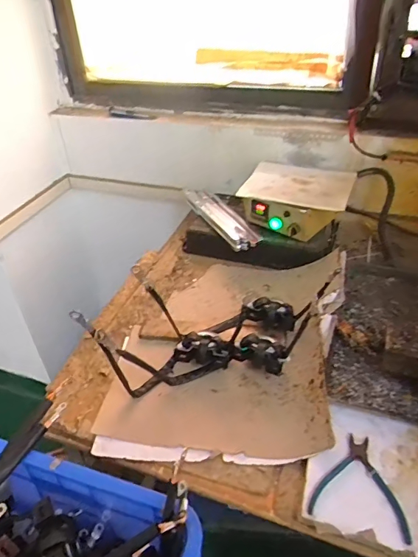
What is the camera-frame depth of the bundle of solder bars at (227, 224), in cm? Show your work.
Opposite edges: (192, 190), (252, 247)
Physical span parallel to the image plane ≈ 21.9 cm
Span in pixels = √((252 − 192)² + (247 − 190)²) = 83 px
Focal length ≈ 420 px
Depth = focal length × physical span / span in pixels = 420 × 21.9 / 83 = 110.8 cm
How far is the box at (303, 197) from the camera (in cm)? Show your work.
Opposite edges: (235, 193), (347, 206)
Physical span parallel to the image plane ≈ 28.3 cm
Span in pixels = √((347 − 235)² + (206 − 193)²) = 113 px
Depth = focal length × physical span / span in pixels = 420 × 28.3 / 113 = 105.2 cm
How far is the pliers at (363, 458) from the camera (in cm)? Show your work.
Opposite edges: (306, 507), (412, 539)
Physical span parallel to the image plane ≈ 15.6 cm
Span in pixels = √((412 − 306)² + (539 − 507)²) = 111 px
Depth = focal length × physical span / span in pixels = 420 × 15.6 / 111 = 59.0 cm
